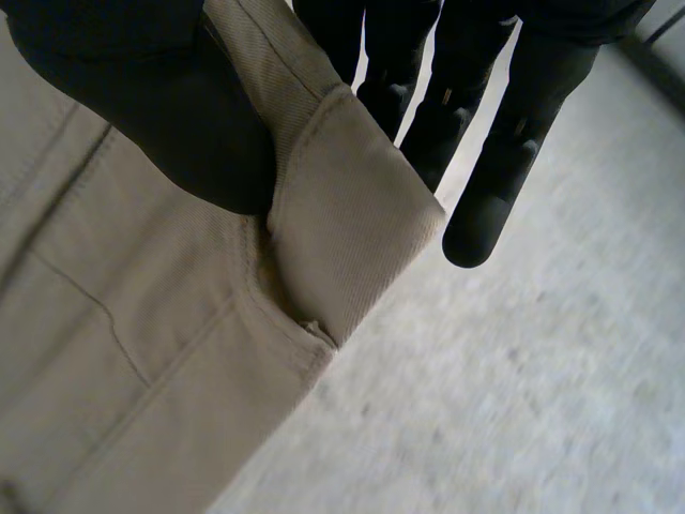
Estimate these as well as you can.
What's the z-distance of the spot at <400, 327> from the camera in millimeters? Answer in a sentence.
The spot at <400, 327> is at a depth of 621 mm.
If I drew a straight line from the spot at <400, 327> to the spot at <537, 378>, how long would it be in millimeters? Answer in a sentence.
The spot at <400, 327> and the spot at <537, 378> are 252 mm apart.
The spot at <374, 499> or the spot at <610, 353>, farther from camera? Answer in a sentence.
When the spot at <374, 499> and the spot at <610, 353> are compared by camera distance, the farther is the spot at <610, 353>.
